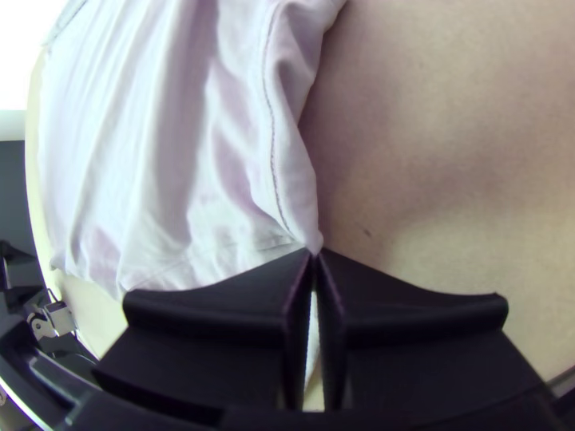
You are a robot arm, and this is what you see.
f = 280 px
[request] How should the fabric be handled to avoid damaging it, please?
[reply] Grip it gently and avoid tugging.
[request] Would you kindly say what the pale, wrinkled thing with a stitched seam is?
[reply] It is a piece of cloth that looks like a garment.
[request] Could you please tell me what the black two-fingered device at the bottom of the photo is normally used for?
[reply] It is normally used for gripping and holding objects.
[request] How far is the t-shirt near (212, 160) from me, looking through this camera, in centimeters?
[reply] 14.6
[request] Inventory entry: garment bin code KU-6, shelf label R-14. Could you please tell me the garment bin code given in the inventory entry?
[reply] The garment bin code is KU-6.
